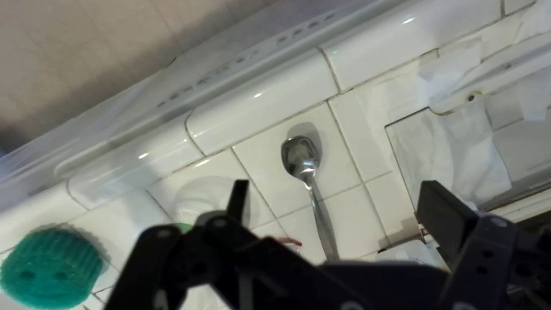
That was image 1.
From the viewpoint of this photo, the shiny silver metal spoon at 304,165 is 32.3cm away.
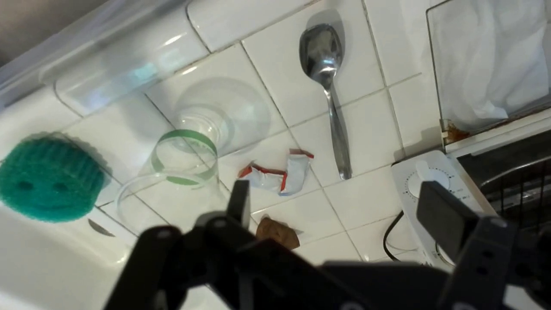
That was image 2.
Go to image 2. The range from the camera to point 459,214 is 12.6cm.
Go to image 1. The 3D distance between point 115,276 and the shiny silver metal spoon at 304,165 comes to 30.0cm.
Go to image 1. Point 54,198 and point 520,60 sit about 49.7cm from each other.
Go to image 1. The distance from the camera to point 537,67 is 28.8cm.
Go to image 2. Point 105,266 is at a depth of 76.1cm.
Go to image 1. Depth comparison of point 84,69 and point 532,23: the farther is point 84,69.
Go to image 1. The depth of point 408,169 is 34.7cm.
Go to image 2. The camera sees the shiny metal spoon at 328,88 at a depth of 31.5cm.
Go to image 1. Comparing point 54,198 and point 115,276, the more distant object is point 115,276.
